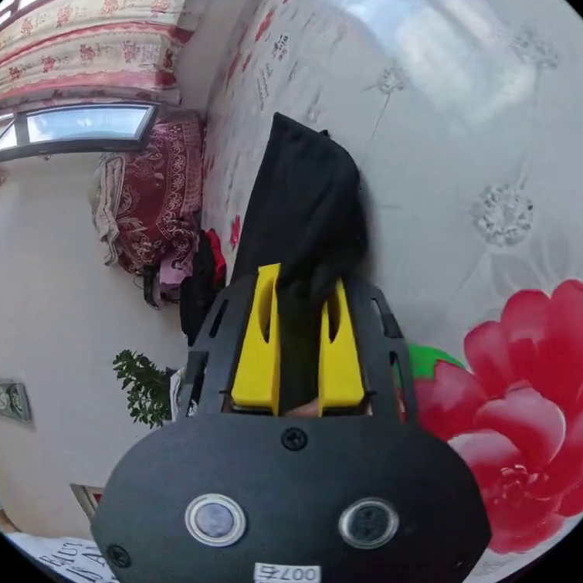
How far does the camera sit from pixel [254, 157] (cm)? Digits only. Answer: 40.2
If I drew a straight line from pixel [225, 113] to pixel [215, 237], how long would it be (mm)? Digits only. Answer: 595
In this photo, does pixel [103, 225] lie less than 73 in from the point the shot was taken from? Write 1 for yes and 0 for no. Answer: 1
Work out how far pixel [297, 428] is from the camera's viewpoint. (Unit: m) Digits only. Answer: 0.050
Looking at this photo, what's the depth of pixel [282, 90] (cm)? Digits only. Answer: 29.1
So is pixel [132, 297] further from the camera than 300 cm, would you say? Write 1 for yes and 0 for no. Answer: 0
